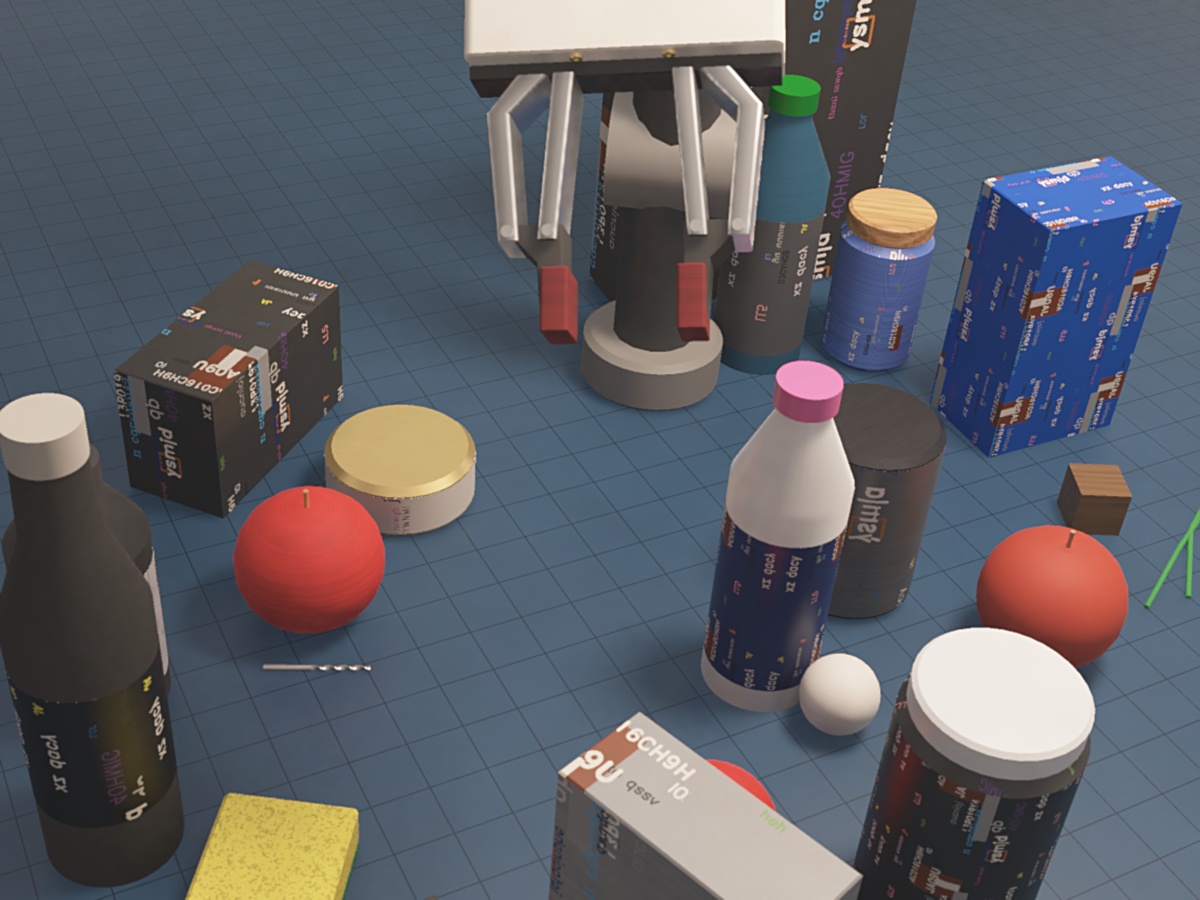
From the camera's point of view, is the box at pixel [1051, 302] or the ball at pixel [839, 694] farther away?
The box

Estimate depth: the spot at [316, 865].
66.6 centimeters

what depth is the bottle at pixel [83, 661] at
60.0 centimeters

How far is the can at pixel [403, 467] from where the picture was taken?
87.2 centimeters

I want to know how far the spot at [1154, 315] is from the camera.
112.8 centimeters

